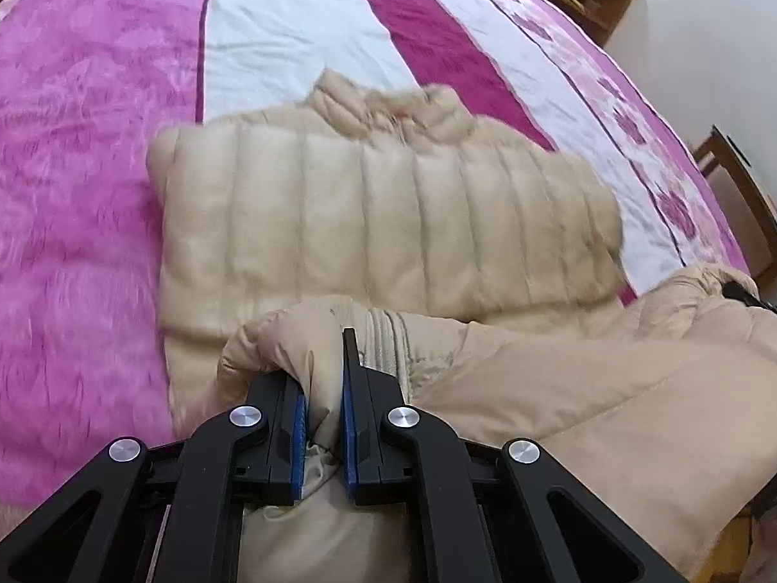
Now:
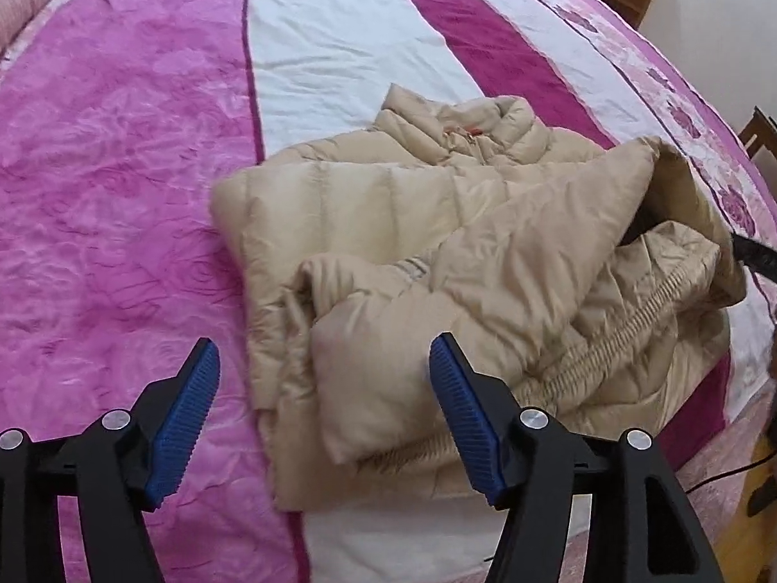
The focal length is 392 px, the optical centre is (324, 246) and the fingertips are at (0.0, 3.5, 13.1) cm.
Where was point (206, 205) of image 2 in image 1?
[144, 161]
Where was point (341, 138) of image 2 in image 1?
[271, 111]
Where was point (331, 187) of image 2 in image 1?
[245, 142]
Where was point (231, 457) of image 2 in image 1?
[140, 375]
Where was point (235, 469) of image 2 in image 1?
[141, 385]
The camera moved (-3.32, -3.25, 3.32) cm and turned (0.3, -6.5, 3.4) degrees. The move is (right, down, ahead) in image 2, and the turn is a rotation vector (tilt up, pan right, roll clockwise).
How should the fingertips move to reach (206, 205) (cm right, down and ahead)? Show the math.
Same point in image 1: (144, 161)
Lens distortion: too large to triangulate
Estimated depth ≈ 31.5 cm
Right of the camera ≈ -9.8 cm
Down from the camera ≈ -3.4 cm
Offset = (right, down, depth) - fingertips = (-9.8, -3.4, 31.5) - (0.0, 3.5, 13.1) = (-9.8, -6.9, 18.4) cm
Between the fingers? no
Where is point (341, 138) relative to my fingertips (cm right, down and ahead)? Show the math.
Same point in image 1: (271, 111)
Lens distortion: too large to triangulate
Estimated depth ≈ 33.6 cm
Right of the camera ≈ 1.5 cm
Down from the camera ≈ -9.6 cm
Offset = (right, down, depth) - fingertips = (1.5, -9.6, 33.6) - (0.0, 3.5, 13.1) = (1.5, -13.1, 20.5) cm
Between the fingers? no
